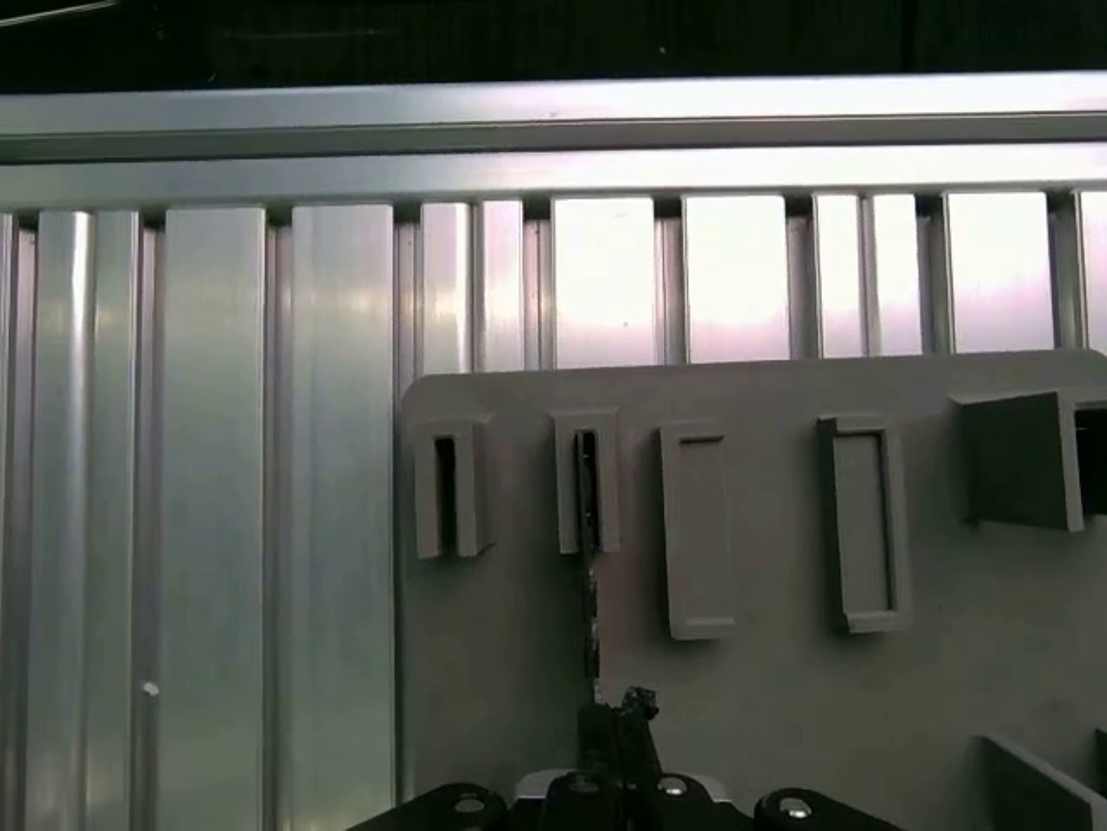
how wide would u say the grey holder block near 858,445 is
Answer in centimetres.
Best guess: 2.0 cm.

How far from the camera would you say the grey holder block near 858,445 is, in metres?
0.188 m, roughly.

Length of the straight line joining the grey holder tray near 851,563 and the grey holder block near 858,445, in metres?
About 0.032 m apart.

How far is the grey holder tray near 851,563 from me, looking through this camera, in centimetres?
That's 18.6 cm.

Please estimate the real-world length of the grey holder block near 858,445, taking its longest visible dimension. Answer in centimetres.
Approximately 5.8 cm.

